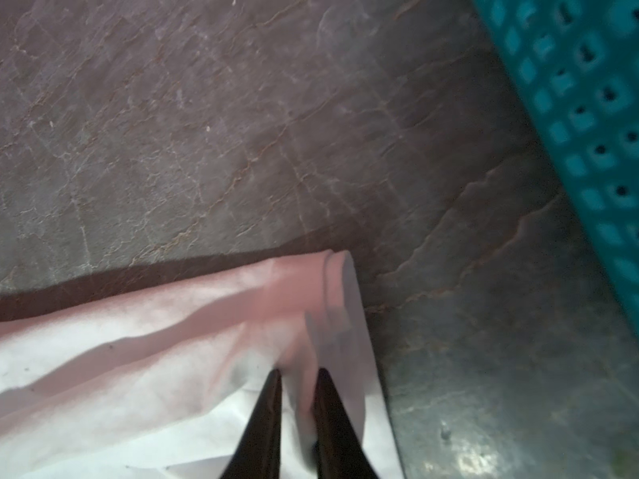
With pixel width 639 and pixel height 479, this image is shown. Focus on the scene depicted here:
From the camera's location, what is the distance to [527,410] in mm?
107

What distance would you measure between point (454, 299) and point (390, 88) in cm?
8.6

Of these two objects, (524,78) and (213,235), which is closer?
(524,78)

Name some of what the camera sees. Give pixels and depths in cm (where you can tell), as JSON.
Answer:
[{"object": "basket", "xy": [600, 124]}, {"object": "table", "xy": [205, 124], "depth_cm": 13.2}]

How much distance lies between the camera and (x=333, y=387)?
0.083 meters

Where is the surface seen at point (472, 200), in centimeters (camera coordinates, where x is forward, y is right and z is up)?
(11.2, 5.9, 1.4)

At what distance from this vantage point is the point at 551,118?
9.5 centimetres

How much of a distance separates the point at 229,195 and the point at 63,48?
147 mm

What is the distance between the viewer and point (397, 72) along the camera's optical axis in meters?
0.118

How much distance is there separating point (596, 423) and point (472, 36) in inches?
5.54

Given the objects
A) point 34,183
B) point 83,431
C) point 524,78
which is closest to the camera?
point 524,78

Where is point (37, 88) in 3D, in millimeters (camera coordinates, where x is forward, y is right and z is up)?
(152, -179, 90)

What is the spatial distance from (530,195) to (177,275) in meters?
0.156

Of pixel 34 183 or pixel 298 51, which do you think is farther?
pixel 34 183

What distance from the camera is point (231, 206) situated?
0.128 m

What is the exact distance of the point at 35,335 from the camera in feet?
0.442

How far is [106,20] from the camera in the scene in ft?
0.473

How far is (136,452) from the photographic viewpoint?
0.402 feet
